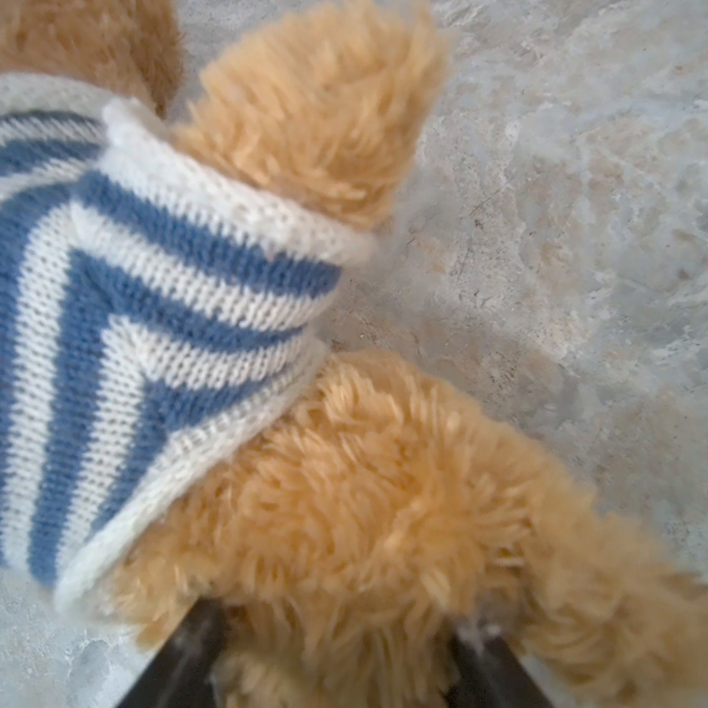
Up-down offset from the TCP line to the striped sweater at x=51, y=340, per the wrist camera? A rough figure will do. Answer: up 6 centimeters
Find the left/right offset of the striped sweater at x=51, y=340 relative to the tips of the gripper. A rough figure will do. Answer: left 5 centimeters
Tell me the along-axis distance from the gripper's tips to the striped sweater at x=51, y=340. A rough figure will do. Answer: 1 centimeter
